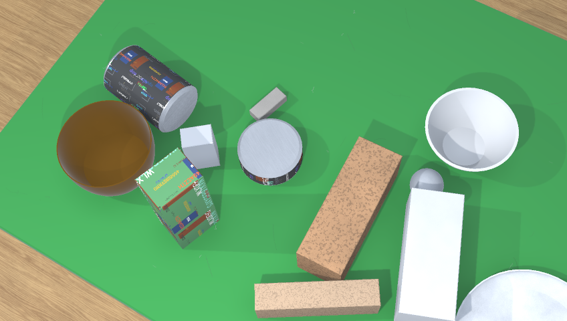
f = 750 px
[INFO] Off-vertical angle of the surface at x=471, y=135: 90°
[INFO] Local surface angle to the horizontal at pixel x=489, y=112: 64°
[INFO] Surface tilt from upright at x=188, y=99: 0°
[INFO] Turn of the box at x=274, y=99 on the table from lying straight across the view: 43°
